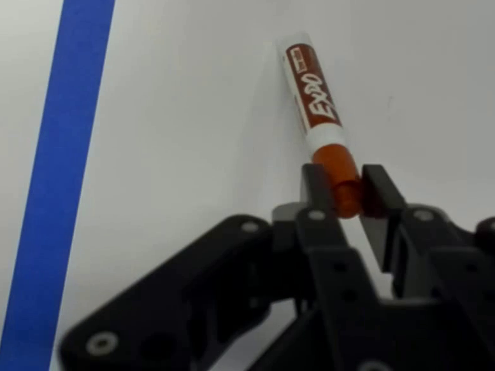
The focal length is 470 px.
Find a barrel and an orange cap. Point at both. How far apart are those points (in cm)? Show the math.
Barrel: at (315, 84), depth ~ 21.3 cm
Orange cap: at (335, 161), depth ~ 17.5 cm
Gap across the image ~ 3.4 cm
Depth gap = 21.3 - 17.5 = 3.8 cm
Straight-line distance = sqrt(gap across the image**2 + depth gap**2) = sqrt(3.4**2 + 3.8**2) = 5.1 cm
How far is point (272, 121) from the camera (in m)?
0.255
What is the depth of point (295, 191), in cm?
25.9
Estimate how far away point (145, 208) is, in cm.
23.8
